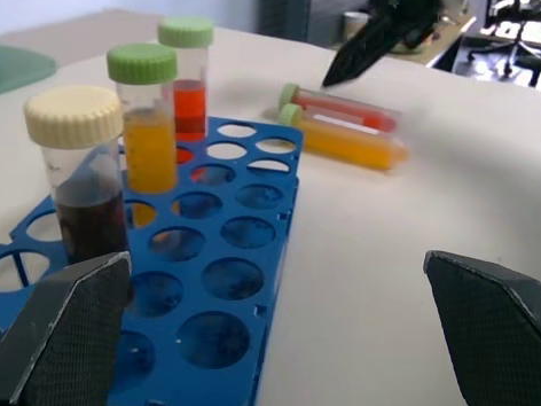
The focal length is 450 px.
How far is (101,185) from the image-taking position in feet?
0.569

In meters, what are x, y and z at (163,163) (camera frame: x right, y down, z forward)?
(-0.059, -0.022, 0.246)

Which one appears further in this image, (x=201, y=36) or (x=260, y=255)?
(x=201, y=36)

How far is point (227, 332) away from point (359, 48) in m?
0.317

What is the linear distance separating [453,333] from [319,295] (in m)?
0.166

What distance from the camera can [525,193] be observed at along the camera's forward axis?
1.224ft

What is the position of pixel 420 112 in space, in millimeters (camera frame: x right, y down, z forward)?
(160, -96, 505)

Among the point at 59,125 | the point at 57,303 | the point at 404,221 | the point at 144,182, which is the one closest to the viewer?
the point at 57,303

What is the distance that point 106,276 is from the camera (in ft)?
0.278

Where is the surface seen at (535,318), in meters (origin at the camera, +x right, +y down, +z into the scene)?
(0.039, 0.017, 0.069)

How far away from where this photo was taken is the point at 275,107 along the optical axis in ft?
1.585

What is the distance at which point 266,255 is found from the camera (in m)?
0.211

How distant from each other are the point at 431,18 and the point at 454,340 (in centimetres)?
35.9

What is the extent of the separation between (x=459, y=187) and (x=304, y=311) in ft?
0.648

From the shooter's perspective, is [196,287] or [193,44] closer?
[196,287]

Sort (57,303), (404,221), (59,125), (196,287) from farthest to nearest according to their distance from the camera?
(404,221), (196,287), (59,125), (57,303)

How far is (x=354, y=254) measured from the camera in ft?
0.951

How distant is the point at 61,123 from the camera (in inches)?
5.97

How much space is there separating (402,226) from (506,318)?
0.253m

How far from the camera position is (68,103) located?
16.0 centimetres

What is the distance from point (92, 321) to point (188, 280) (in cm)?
11.8

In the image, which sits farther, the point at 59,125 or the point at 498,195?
the point at 498,195

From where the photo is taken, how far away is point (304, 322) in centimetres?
23.7
